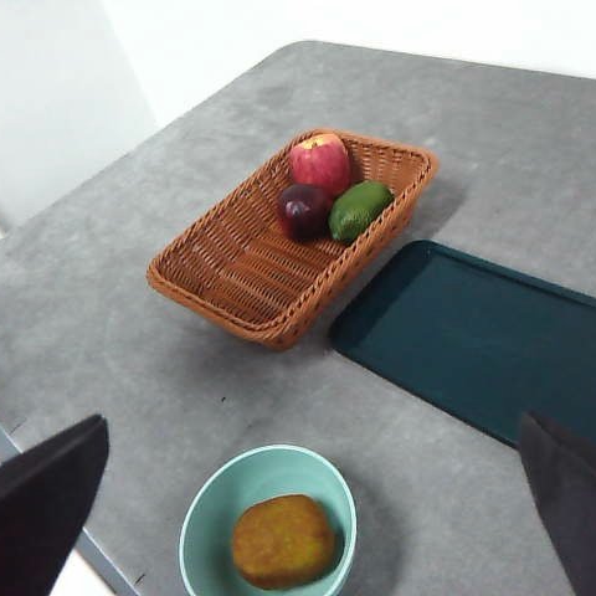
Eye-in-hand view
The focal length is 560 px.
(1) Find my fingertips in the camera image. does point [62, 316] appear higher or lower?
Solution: higher
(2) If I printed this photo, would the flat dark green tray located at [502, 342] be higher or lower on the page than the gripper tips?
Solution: higher
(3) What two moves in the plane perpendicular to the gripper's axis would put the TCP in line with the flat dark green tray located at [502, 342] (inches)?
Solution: right 6.4, then down 5.5
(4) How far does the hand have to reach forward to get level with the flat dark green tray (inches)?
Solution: 13.1
